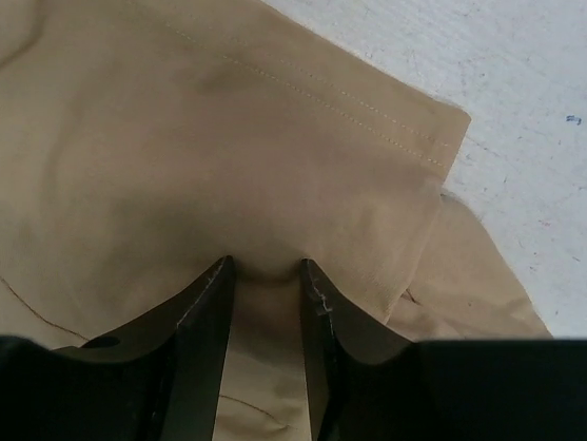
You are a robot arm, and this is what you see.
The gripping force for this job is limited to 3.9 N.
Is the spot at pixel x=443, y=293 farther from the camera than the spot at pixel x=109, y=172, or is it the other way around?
The spot at pixel x=443, y=293
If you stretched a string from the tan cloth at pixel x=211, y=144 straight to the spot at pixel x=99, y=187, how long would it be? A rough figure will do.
About 2 inches
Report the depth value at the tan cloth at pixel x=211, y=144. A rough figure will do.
About 6 inches
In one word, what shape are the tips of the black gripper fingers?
Pointed
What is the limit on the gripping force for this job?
3.9 N
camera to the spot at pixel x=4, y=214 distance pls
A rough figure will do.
About 6 inches
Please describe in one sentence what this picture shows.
A black two-fingered gripper is positioned over a piece of tan fabric with stitched edging, which lies on a pale, marked surface.
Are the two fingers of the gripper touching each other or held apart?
The two fingers are held apart, with a gap between their tips.
